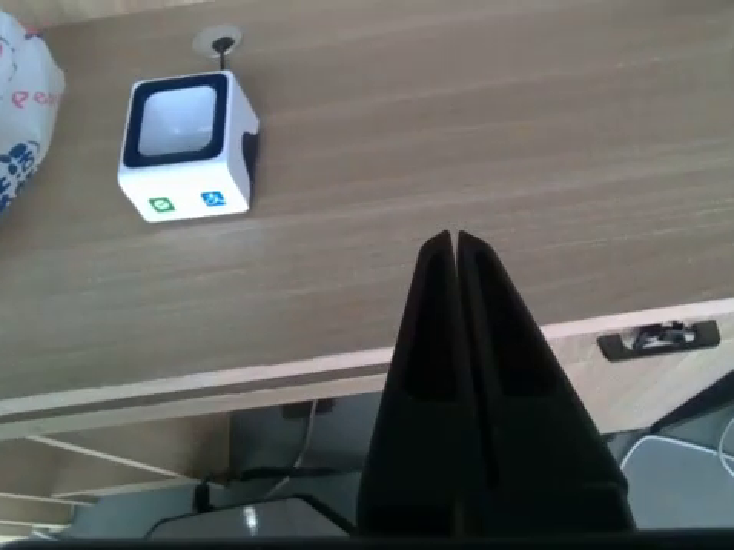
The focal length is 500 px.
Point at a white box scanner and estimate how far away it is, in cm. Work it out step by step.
Pixel: (191, 128)
Opposite edges: (179, 77), (196, 217)
Apparent size = √((196 − 179)² + (217 − 77)²) = 141 px
Real size ≈ 11.8 cm
Depth = focal length × real size / apparent size = 500 × 11.8 / 141 = 41.8 cm
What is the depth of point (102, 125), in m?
0.48
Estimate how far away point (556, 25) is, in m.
0.50
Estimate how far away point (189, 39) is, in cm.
53.3
